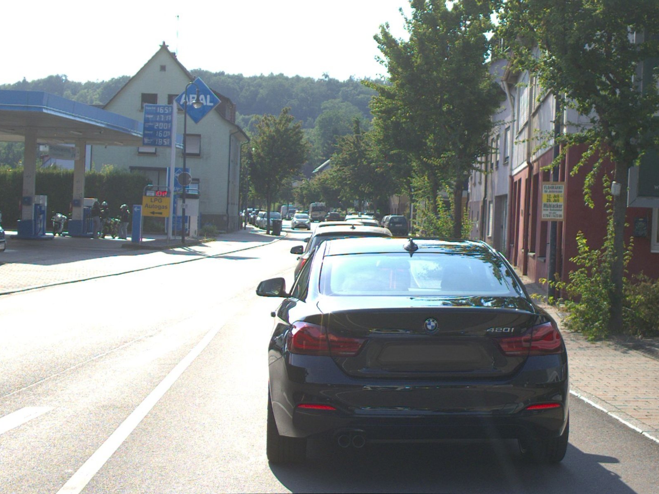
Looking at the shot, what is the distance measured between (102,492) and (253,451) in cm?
155

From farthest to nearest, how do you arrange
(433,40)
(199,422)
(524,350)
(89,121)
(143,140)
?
(143,140) > (89,121) > (433,40) > (199,422) > (524,350)

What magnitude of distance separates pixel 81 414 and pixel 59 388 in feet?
6.38

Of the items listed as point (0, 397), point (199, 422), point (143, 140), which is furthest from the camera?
point (143, 140)

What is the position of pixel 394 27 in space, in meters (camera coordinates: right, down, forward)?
(1.63, -5.48, 35.45)

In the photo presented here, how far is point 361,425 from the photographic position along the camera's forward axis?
7.43 m

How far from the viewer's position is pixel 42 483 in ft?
26.4

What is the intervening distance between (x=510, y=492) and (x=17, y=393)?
5.65m

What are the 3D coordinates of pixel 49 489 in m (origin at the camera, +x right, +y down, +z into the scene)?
(-1.55, 1.33, 7.80)

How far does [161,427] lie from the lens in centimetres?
1021

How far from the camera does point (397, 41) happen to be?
35971 mm

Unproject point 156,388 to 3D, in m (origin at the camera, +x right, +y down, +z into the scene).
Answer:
(-1.54, 1.26, 12.59)

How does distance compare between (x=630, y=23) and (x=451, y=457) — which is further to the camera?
(x=630, y=23)

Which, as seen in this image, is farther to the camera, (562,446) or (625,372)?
(625,372)

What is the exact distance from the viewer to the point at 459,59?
36059mm

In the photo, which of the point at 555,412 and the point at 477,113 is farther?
the point at 477,113

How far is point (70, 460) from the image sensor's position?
8.72 metres

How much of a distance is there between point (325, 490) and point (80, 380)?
5.66 meters

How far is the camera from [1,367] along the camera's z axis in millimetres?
13980

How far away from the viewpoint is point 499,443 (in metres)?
7.49

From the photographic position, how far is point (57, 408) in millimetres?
11107

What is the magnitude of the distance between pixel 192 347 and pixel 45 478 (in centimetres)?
838

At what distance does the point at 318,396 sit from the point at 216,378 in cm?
593
